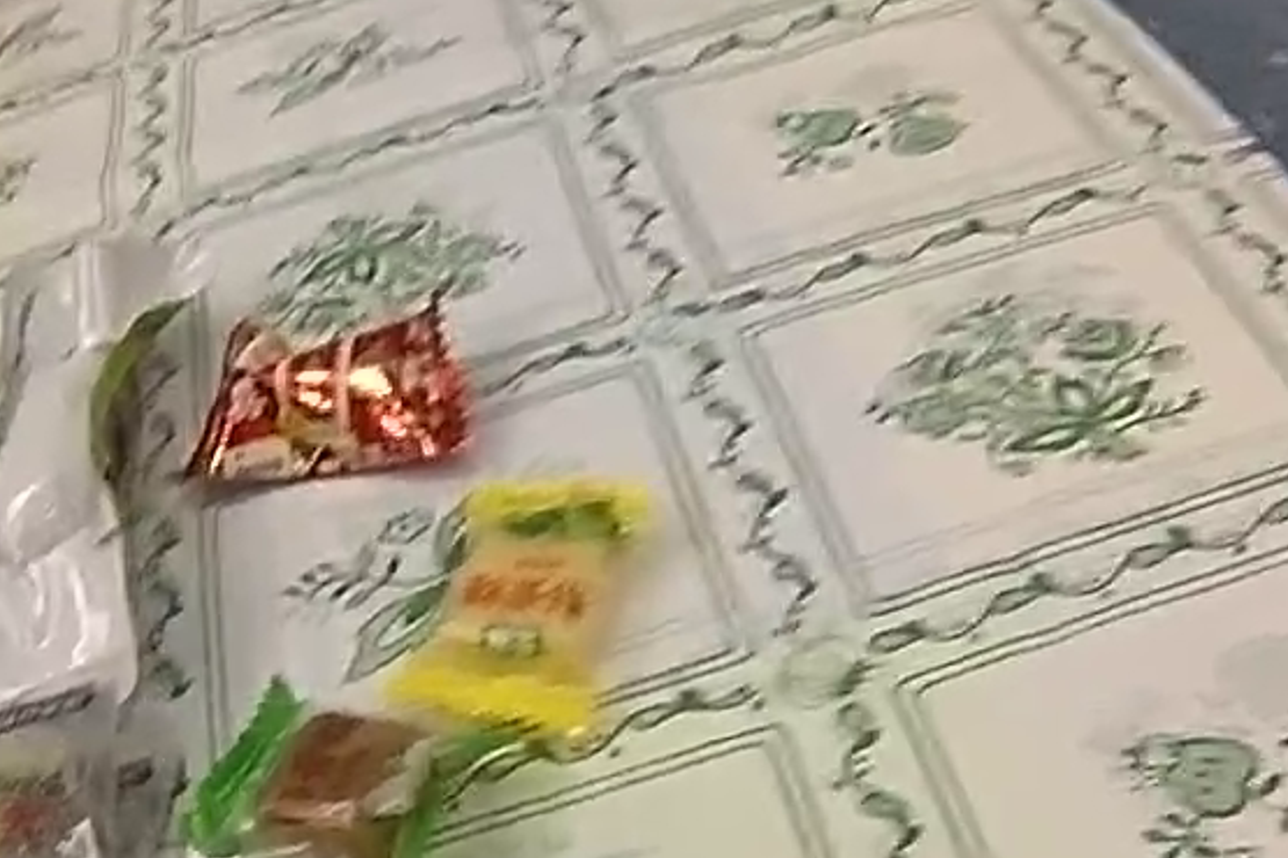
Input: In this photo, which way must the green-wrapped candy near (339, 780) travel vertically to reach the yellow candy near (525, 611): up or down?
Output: up
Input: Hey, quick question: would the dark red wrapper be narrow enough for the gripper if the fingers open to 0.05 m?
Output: yes
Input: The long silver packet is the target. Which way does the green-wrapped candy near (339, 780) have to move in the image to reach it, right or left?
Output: left
